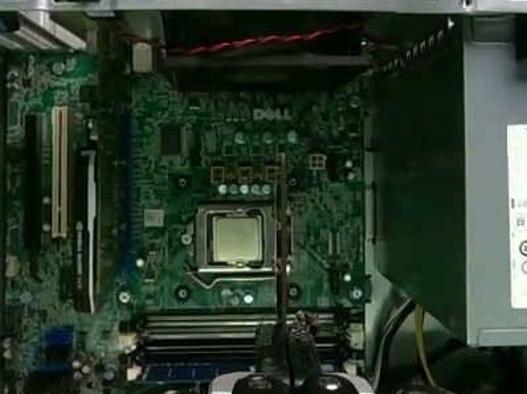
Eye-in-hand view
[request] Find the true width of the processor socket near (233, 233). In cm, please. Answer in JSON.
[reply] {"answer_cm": 5.2}
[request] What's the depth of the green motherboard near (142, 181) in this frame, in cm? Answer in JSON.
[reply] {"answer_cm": 35.8}
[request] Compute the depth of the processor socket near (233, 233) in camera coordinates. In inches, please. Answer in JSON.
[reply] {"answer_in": 13.9}
